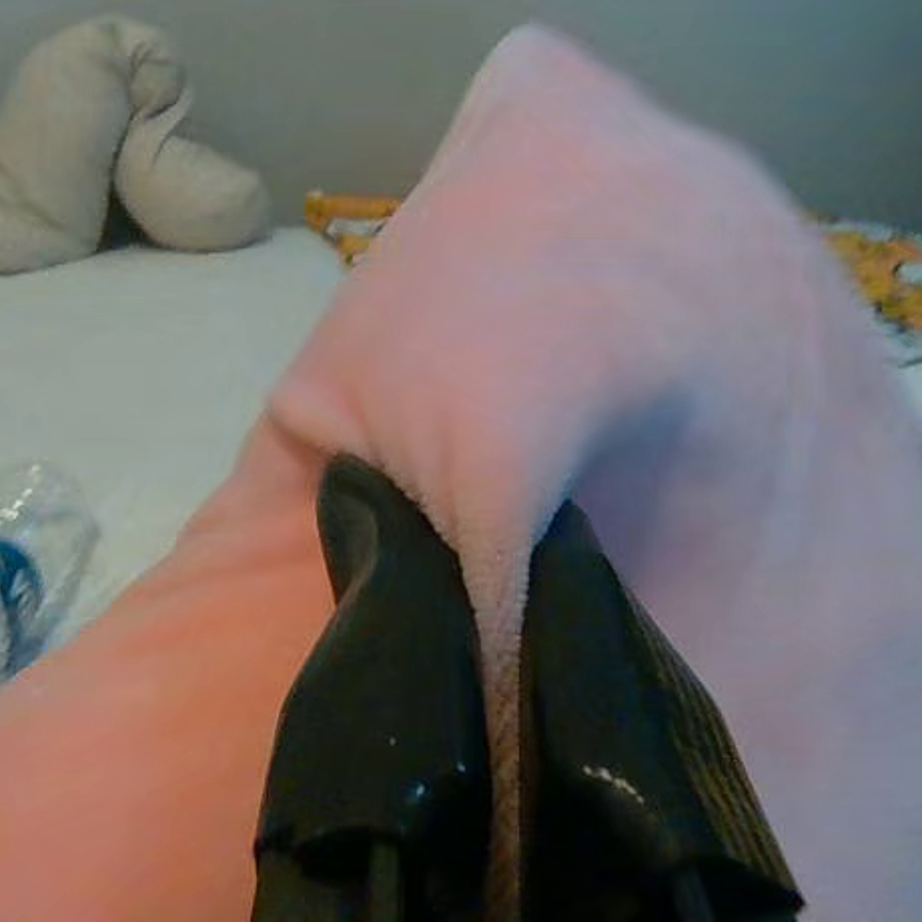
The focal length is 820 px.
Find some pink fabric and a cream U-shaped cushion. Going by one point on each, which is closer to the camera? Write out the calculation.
Pink fabric: pixel (642, 361), depth ≈ 10.4 cm
Cream U-shaped cushion: pixel (83, 151), depth ≈ 104.3 cm
Compare the depths: 10.4 < 104.3
Closer: pink fabric
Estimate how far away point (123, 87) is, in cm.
104.5
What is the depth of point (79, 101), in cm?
102.5
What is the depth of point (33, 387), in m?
0.690
